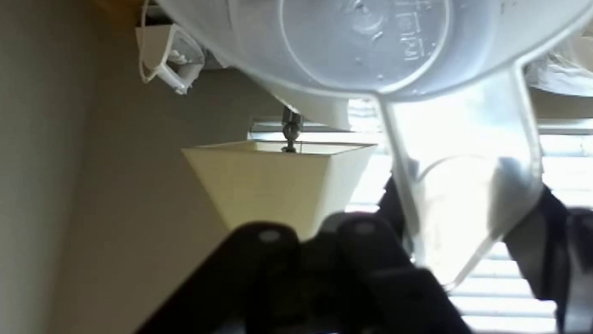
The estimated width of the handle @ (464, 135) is 0.03 m.
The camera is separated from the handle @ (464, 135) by 0.15 m.
